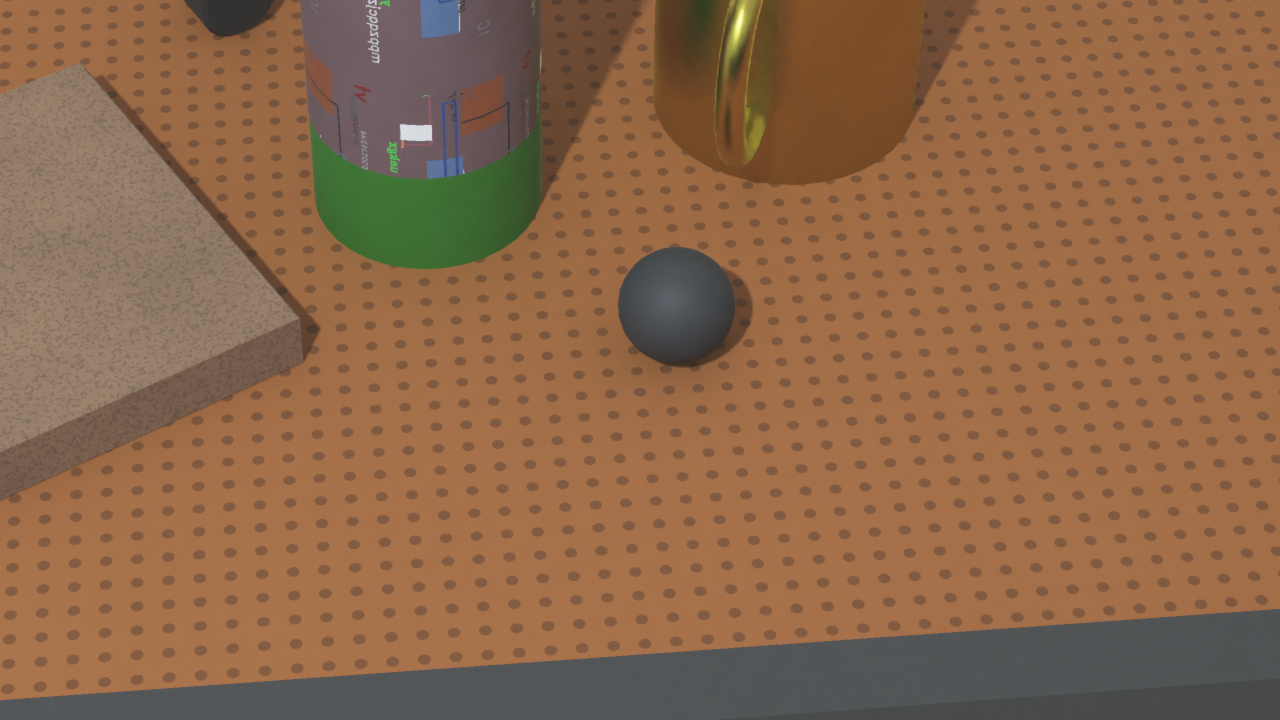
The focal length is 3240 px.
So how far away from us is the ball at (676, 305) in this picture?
I'd say 100.2 cm.
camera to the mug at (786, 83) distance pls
105.7 cm.
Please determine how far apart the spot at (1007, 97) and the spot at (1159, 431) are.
Looks like 16.1 cm.
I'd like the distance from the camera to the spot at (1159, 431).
Somewhere near 101.2 cm.
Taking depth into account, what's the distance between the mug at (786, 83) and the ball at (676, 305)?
9.8 cm or so.
